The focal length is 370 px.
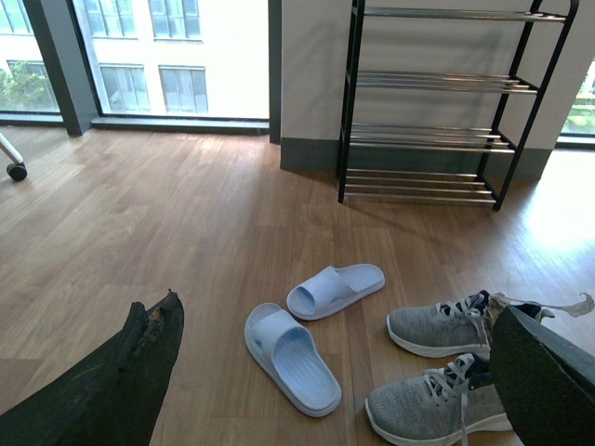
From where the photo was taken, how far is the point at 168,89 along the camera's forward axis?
5.605 feet

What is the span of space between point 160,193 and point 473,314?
3.162ft

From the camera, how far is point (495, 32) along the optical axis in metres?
1.055

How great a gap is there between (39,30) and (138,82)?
0.399 metres

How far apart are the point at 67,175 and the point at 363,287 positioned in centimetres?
112.6

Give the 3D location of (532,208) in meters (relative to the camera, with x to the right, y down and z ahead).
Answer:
(0.733, -0.063, 1.147)

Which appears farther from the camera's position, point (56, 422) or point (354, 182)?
point (354, 182)

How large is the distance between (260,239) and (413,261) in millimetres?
395

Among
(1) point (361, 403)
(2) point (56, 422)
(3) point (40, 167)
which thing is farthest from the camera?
(3) point (40, 167)

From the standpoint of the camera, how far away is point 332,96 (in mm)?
1203

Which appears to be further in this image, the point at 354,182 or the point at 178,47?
the point at 178,47

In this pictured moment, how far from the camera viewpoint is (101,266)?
89.0cm

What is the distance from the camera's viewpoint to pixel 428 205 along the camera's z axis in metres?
1.155

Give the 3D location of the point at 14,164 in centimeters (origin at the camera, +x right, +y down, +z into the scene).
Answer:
(-98.8, -22.3, 128.4)

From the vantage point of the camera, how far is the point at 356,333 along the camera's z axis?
0.744 meters

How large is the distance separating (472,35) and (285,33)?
0.544 meters

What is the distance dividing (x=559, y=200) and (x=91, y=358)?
1.440 metres

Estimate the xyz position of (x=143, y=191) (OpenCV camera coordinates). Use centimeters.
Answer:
(-50.0, -12.0, 120.7)

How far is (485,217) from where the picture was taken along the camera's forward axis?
1.101 metres

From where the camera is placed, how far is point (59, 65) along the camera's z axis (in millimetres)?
1470

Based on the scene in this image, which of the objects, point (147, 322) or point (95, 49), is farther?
point (95, 49)

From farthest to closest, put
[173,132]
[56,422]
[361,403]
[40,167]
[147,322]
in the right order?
[173,132], [40,167], [361,403], [147,322], [56,422]

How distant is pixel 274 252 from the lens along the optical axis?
945 millimetres
